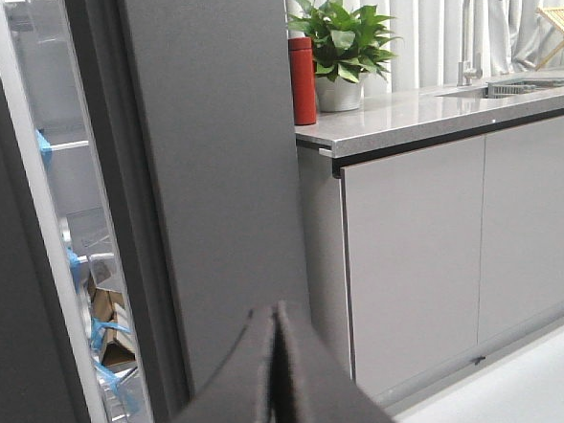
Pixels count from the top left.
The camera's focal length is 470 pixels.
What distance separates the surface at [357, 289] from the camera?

1.26 metres.

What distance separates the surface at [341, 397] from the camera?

0.08 metres.

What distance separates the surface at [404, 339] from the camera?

1.40 metres.

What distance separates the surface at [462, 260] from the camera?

1.48 metres.

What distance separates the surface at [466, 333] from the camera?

1.55 metres.

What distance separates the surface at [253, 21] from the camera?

0.85 metres.

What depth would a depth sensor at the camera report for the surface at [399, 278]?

1.34 metres.

